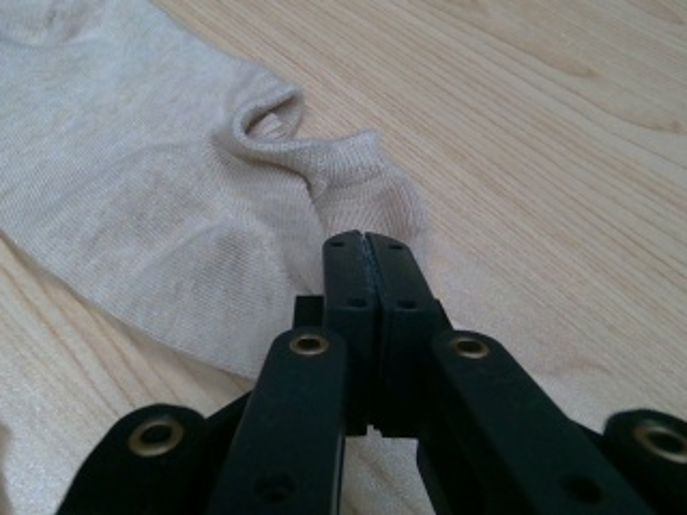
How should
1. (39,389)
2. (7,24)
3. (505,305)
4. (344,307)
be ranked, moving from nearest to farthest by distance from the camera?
(344,307), (39,389), (505,305), (7,24)

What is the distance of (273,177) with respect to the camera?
0.361ft

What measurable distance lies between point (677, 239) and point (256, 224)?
122mm

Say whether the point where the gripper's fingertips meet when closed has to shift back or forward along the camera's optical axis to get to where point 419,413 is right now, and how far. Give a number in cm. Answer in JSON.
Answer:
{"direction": "back", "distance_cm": 3.6}

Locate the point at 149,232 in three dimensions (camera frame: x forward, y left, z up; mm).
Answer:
(99, 42, 5)

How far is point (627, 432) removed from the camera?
0.189ft

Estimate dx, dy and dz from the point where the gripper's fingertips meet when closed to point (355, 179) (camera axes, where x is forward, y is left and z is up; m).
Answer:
(0.000, 0.001, 0.027)

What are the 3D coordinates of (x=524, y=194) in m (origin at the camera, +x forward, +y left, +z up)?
(0.138, -0.053, 0.018)

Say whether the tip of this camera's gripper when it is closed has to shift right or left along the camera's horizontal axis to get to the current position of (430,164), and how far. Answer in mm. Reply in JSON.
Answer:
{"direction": "right", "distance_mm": 22}

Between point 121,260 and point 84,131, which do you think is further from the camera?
point 84,131

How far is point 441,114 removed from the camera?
14.8 centimetres

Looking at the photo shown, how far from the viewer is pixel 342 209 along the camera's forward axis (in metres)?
0.109

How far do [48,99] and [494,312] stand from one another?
13.7cm

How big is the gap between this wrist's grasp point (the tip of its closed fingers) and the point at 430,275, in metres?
0.020

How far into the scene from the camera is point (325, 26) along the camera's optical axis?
160 mm

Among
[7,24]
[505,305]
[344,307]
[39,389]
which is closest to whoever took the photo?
[344,307]

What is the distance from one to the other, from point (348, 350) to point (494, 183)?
0.279 ft

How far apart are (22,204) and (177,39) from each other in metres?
0.071

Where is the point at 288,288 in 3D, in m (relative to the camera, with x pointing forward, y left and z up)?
(0.097, 0.012, -0.007)

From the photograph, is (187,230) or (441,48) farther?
(441,48)

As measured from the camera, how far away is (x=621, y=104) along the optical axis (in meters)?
0.163

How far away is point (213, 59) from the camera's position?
0.472ft

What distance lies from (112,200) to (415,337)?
0.073 meters

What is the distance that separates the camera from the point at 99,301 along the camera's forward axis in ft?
0.321

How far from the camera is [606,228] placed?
0.449 ft

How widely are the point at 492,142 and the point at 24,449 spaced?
0.473ft

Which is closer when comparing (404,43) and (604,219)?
(604,219)
